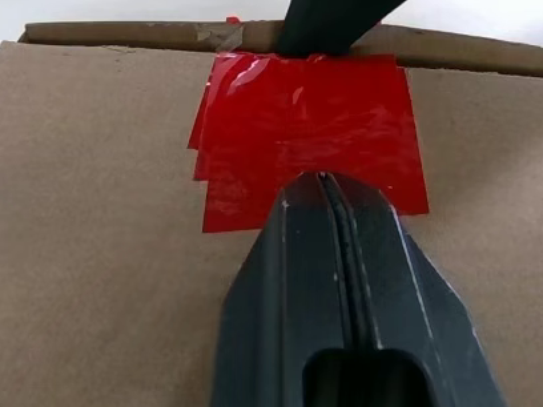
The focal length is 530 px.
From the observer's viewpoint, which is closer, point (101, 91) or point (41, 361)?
point (41, 361)

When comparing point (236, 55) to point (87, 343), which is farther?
point (236, 55)

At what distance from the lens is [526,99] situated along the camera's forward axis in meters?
0.116

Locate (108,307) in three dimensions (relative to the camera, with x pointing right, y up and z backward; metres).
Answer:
(-0.027, -0.017, -0.090)

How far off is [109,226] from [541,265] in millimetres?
80

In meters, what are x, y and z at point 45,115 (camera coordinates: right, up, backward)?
(-0.049, 0.019, -0.113)

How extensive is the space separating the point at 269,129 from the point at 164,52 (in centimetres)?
3.4

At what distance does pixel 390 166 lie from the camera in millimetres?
108

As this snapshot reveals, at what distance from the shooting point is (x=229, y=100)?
0.115m

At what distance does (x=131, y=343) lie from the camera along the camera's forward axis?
3.39 inches

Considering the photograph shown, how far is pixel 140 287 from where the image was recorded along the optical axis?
0.092m

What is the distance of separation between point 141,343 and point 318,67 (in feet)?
0.231

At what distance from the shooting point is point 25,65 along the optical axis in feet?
0.397

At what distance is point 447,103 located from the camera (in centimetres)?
11.5

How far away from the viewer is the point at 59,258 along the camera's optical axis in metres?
0.095

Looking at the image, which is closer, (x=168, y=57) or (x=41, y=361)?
(x=41, y=361)

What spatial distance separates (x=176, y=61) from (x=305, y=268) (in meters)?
0.073

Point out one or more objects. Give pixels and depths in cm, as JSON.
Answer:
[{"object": "red tape", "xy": [306, 131], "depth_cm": 11.1}]
